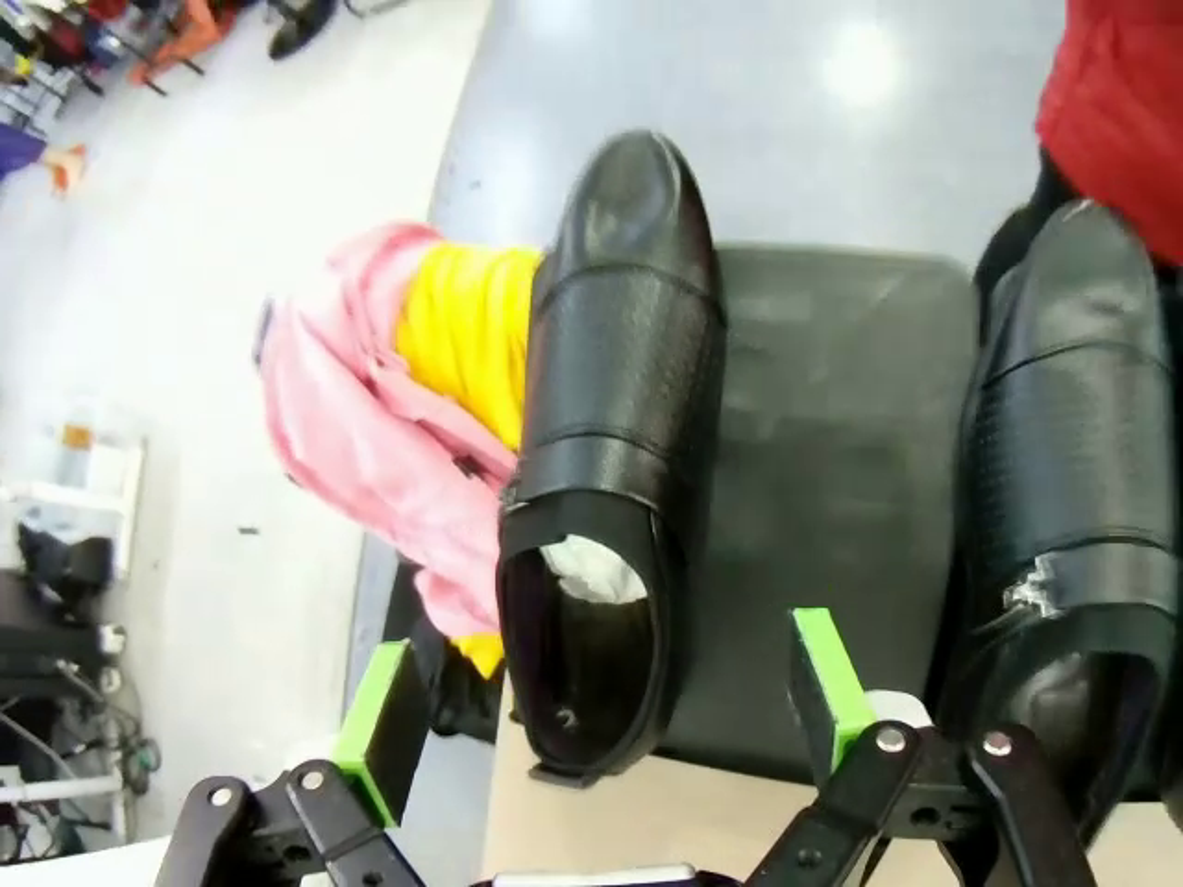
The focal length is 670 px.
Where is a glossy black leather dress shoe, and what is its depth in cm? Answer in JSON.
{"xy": [610, 488], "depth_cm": 23.5}
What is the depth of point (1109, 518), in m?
0.180
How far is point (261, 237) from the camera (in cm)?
193.4
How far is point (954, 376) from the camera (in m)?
0.261
